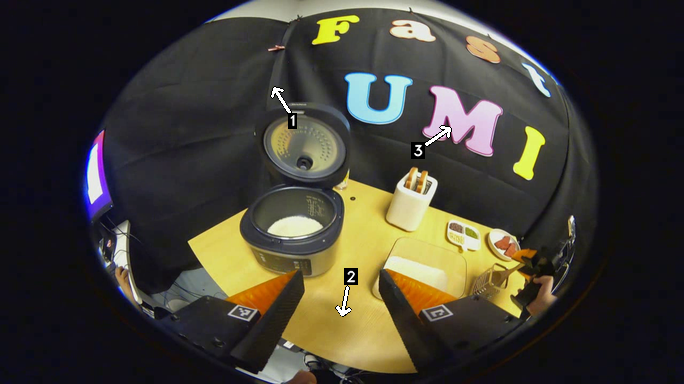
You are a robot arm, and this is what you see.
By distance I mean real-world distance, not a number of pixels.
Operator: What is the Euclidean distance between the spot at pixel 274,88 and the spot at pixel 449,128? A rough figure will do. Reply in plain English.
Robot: The estimated distance from the spot at pixel 449,128 to the spot at pixel 274,88 is 1.02m.
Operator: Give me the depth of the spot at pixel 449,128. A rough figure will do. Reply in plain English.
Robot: Seen from the camera, the spot at pixel 449,128 lies at a depth of 0.58m.
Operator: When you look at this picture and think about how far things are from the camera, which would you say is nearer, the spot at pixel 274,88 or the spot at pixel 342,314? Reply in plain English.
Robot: Comparing the spot at pixel 274,88 and the spot at pixel 342,314, the smaller distance from the camera belongs to the spot at pixel 342,314.
